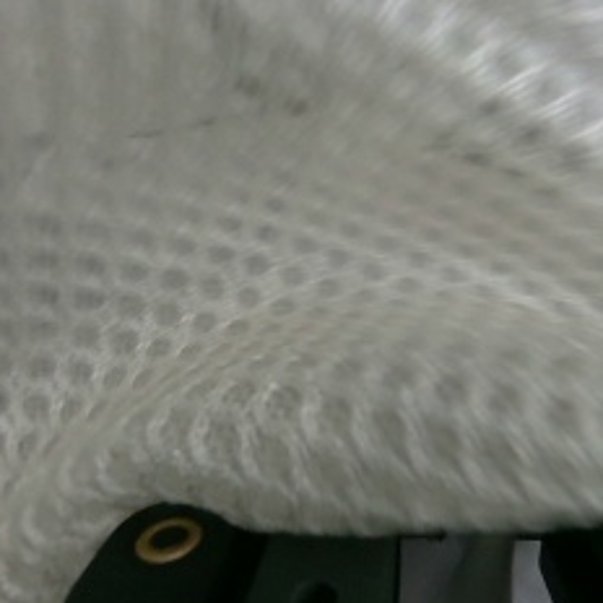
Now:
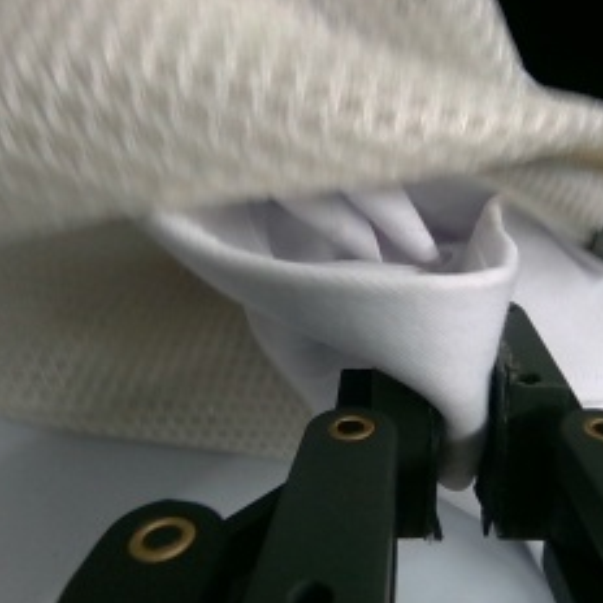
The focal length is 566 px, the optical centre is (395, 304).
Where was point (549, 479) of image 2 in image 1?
on the gripper
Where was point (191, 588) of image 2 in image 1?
on the gripper
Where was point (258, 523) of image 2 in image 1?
on the gripper
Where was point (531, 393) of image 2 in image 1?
on the gripper
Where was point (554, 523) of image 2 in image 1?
on the gripper
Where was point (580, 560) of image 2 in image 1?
on the gripper
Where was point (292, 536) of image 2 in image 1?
on the gripper
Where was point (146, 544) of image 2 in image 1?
on the gripper
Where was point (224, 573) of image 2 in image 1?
on the gripper
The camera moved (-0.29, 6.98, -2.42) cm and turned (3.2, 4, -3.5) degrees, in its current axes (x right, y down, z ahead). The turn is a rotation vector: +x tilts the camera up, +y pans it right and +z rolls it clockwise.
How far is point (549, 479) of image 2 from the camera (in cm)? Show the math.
In image 1: it moves with the camera, so can't triangulate
Depth ≈ 7.8 cm
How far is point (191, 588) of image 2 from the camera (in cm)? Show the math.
In image 1: it moves with the camera, so can't triangulate
Depth ≈ 5.0 cm
